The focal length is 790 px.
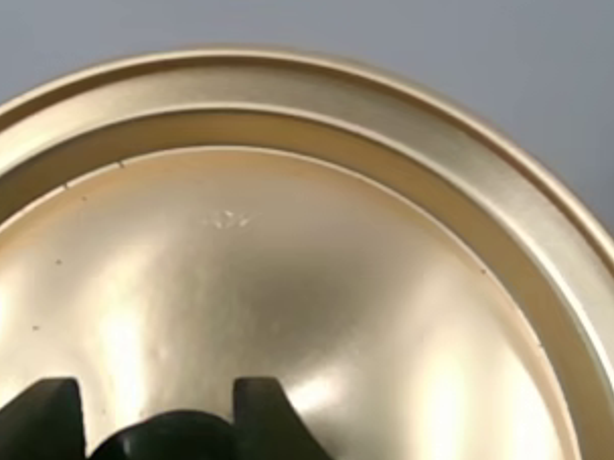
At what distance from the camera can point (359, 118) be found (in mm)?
144

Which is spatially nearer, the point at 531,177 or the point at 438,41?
the point at 531,177

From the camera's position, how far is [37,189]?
0.15 metres

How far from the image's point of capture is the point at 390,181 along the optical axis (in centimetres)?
14.9

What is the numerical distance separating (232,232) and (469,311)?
4.6 cm

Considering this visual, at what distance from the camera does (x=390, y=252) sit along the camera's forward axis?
0.485 ft

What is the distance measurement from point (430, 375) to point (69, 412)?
62 millimetres

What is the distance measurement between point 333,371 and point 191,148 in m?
0.05

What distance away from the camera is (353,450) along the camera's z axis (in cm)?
13.8

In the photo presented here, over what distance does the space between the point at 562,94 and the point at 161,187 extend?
10.84 inches

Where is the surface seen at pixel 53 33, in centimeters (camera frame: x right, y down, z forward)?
(-11.5, -8.9, 34.7)

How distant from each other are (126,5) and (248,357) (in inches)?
9.26

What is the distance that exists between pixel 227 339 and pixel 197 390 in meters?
0.01

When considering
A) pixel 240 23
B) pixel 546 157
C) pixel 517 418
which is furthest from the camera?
pixel 546 157

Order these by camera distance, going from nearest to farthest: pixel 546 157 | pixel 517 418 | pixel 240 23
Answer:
pixel 517 418 < pixel 240 23 < pixel 546 157

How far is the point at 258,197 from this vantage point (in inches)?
5.98

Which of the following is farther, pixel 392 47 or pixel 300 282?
pixel 392 47

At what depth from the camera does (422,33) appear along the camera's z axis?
13.71 inches

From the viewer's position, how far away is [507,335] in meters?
0.14

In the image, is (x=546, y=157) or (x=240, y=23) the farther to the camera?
(x=546, y=157)

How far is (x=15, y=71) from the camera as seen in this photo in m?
0.37

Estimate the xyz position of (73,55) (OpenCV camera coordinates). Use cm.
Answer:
(-10.8, -8.1, 35.7)

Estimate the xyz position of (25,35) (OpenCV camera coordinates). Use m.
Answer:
(-0.128, -0.089, 0.348)
